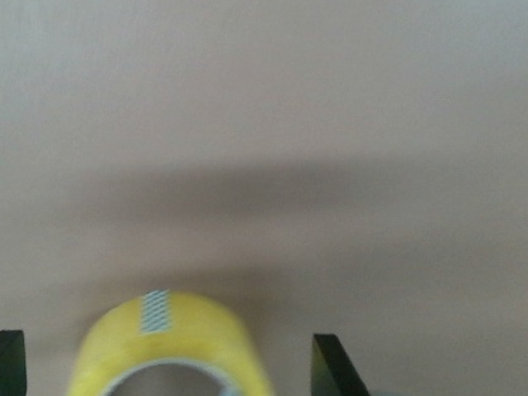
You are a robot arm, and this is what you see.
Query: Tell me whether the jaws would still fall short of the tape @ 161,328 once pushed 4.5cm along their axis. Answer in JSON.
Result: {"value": true}
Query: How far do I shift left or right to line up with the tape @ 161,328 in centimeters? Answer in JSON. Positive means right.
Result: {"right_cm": -1.0}
